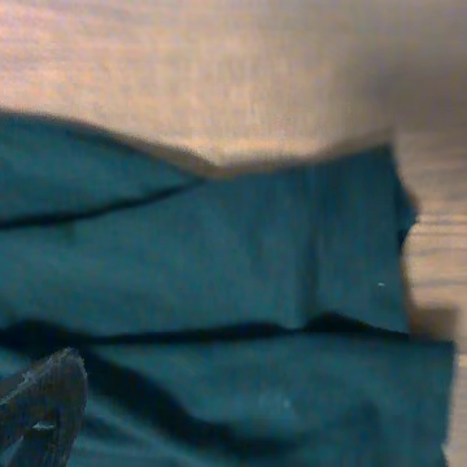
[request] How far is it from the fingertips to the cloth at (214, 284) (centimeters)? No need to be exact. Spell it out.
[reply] sixteen centimetres
